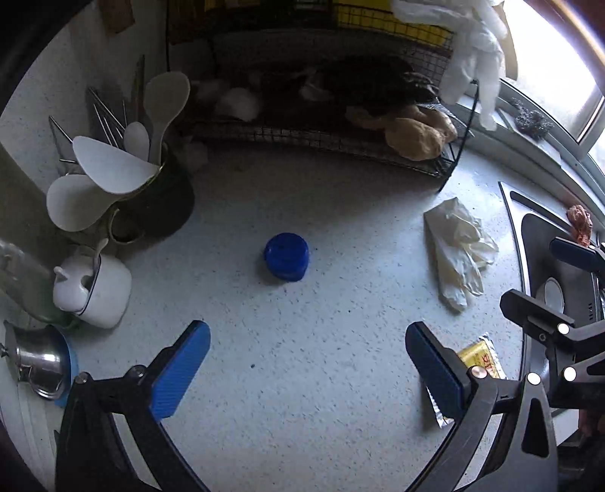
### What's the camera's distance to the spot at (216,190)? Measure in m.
About 0.274m.

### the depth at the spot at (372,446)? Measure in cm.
About 15.4cm.

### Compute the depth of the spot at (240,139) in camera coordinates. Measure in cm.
It's 27.7cm away.

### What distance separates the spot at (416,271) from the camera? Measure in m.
That's 0.229m.

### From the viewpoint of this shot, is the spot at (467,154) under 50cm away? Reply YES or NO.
YES

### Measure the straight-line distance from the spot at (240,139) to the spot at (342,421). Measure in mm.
~348mm

